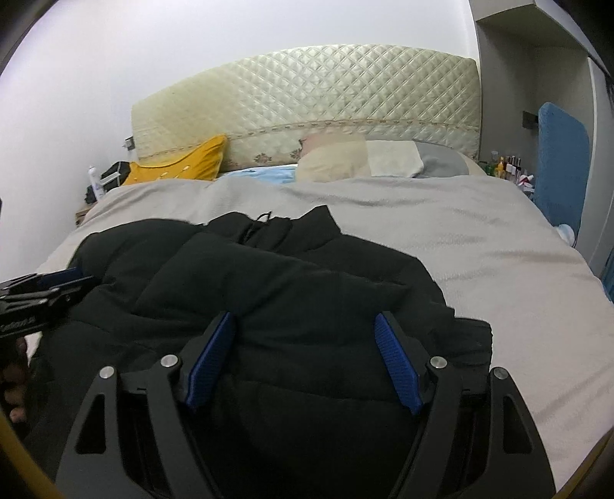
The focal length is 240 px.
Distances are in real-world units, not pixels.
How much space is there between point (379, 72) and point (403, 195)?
2.010 ft

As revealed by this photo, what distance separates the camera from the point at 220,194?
1.886 ft

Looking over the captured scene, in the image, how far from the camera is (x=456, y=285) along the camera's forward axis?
27.6 centimetres

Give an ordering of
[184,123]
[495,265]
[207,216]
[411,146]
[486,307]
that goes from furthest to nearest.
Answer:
[184,123]
[411,146]
[207,216]
[495,265]
[486,307]

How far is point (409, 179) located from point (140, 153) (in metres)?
1.35

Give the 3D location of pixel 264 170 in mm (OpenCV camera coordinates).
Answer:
(-152, -303, 826)

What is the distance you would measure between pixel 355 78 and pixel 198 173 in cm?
72.3

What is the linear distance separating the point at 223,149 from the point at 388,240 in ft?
2.80

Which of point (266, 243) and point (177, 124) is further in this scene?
point (177, 124)

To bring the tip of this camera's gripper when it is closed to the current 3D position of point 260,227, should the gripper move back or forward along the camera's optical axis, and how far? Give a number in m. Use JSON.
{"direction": "forward", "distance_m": 0.225}

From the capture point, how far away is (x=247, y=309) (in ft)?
0.42

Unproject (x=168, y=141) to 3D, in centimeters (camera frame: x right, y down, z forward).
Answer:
(-70.4, -56.9, 96.3)

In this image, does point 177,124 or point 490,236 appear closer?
point 490,236

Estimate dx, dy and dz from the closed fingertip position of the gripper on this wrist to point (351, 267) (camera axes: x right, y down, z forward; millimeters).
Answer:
(53, -19, 145)

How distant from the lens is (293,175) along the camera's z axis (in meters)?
0.78

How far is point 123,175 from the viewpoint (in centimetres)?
104.7

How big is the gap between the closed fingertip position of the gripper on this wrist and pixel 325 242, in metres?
0.20

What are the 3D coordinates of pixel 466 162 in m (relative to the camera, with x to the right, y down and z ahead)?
(0.523, -0.294, 0.596)

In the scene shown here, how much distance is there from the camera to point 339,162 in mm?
671

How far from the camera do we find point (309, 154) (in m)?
0.75

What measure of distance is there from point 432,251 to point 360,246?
5.31 inches

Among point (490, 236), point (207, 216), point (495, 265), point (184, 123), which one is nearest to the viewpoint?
point (495, 265)

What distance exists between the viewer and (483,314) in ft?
0.75

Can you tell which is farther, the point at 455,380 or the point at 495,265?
the point at 495,265

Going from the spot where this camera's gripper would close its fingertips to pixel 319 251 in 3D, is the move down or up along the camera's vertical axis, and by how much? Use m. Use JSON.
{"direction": "up", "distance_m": 0.038}

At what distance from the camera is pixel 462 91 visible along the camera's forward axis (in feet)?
2.10

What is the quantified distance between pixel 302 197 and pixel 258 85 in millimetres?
659
